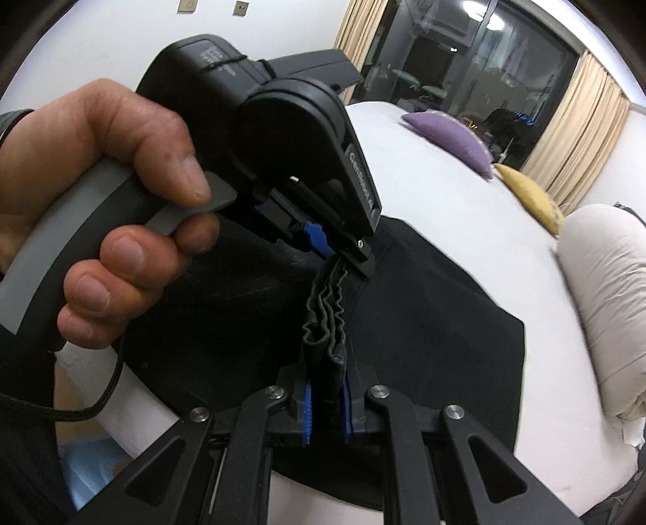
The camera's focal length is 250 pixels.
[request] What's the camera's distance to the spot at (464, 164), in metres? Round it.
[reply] Around 0.77 m.
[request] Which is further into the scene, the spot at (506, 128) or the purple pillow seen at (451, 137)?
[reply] The spot at (506, 128).
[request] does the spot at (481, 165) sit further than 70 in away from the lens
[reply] No
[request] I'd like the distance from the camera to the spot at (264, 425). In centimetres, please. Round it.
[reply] Roughly 6 cm from the viewpoint.
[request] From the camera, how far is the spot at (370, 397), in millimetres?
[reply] Depth: 79 mm.
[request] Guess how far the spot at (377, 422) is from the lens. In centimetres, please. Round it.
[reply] The spot at (377, 422) sits about 7 cm away.
